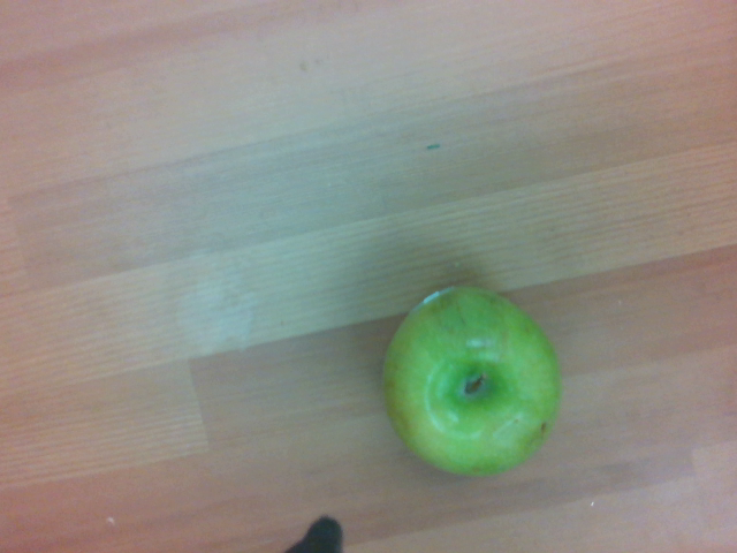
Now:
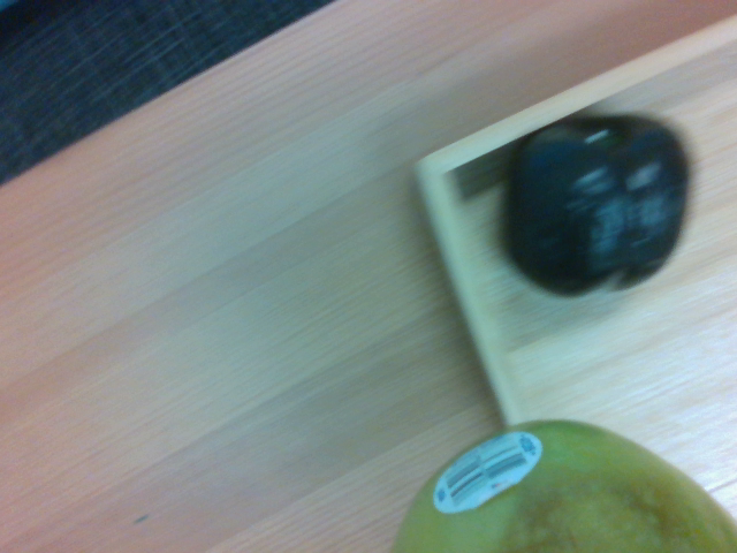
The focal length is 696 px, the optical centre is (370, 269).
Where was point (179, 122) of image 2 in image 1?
out of view
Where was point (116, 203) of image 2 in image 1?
out of view
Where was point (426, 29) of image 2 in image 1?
out of view
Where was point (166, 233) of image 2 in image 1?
out of view
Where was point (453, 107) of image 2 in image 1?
out of view
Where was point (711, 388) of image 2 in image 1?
out of view
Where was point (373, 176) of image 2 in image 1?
out of view
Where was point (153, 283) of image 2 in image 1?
out of view
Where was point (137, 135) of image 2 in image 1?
out of view
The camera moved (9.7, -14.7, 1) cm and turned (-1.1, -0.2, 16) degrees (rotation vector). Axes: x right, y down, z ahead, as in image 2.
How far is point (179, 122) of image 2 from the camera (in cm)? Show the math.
Same point in image 1: out of view, so can't triangulate
Depth ≈ 26.4 cm
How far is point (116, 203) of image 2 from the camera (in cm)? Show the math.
Same point in image 1: out of view, so can't triangulate
Depth ≈ 26.8 cm
